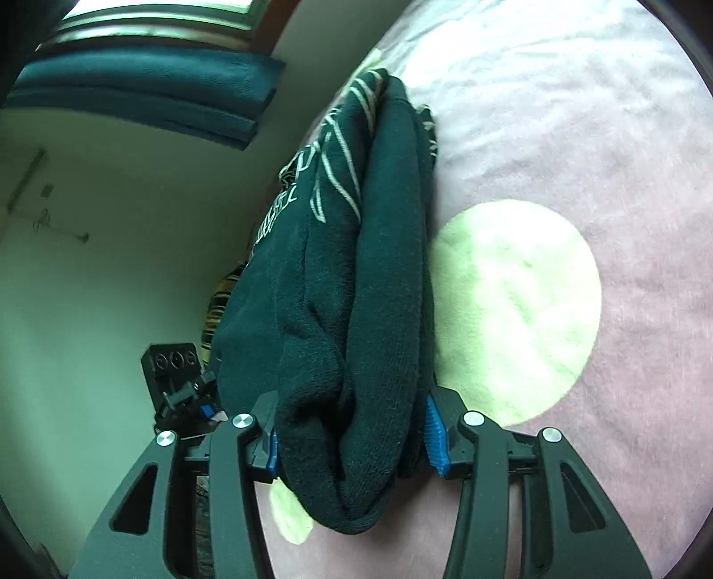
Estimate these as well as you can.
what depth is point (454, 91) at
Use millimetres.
Around 152 mm.

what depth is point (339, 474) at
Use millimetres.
Around 79 mm.

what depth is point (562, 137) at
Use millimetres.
Around 80 mm.

